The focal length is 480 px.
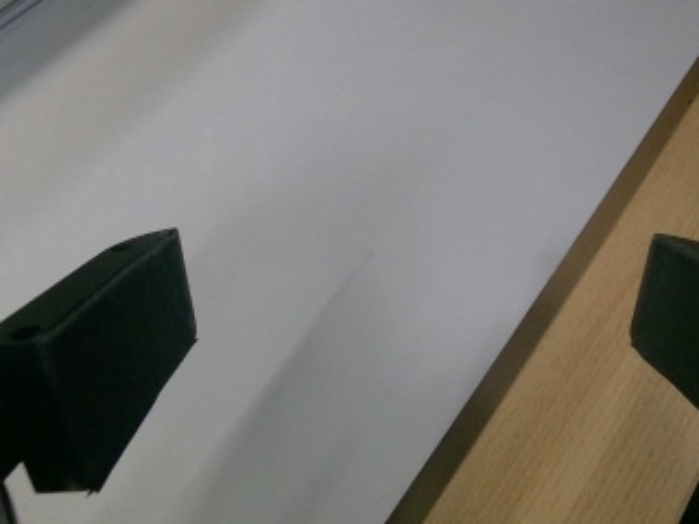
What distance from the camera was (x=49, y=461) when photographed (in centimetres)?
6.6

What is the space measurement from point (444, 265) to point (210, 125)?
0.099m

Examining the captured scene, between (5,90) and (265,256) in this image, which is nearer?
(265,256)

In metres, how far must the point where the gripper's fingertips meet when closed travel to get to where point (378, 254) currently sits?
0.028

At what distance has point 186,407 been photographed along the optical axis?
0.416 feet

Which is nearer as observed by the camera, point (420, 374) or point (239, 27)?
point (420, 374)

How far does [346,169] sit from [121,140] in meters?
0.085

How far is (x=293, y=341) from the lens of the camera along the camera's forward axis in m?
0.130

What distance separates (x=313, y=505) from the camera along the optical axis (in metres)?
0.111

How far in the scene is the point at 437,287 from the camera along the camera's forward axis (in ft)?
0.426

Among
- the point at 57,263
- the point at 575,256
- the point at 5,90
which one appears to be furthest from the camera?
the point at 5,90

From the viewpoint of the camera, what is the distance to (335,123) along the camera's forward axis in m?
0.163

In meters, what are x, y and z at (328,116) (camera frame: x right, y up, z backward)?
(-0.007, 0.050, -0.165)

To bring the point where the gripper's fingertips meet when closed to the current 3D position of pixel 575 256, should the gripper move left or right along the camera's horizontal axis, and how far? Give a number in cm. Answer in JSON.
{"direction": "right", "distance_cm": 4.9}

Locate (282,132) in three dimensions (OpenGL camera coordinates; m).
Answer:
(-0.023, 0.045, -0.165)

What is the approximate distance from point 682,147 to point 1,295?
0.744 ft

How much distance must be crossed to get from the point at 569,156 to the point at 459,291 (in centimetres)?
5.7

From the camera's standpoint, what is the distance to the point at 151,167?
168mm

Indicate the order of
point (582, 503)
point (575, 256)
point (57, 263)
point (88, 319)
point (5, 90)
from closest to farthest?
point (88, 319) → point (582, 503) → point (575, 256) → point (57, 263) → point (5, 90)

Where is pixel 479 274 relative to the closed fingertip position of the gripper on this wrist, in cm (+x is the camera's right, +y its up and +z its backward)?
(1.9, -0.1, -1.9)

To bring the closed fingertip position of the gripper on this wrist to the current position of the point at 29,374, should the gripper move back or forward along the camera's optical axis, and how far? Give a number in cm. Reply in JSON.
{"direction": "back", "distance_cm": 4.9}

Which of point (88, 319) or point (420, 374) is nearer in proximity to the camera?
point (88, 319)

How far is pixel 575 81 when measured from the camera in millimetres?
154

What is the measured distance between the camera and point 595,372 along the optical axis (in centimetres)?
12.7

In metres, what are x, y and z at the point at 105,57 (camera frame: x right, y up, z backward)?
(-0.099, 0.084, -0.200)

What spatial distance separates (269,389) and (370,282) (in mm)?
39

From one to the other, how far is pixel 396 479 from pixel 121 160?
5.51 inches
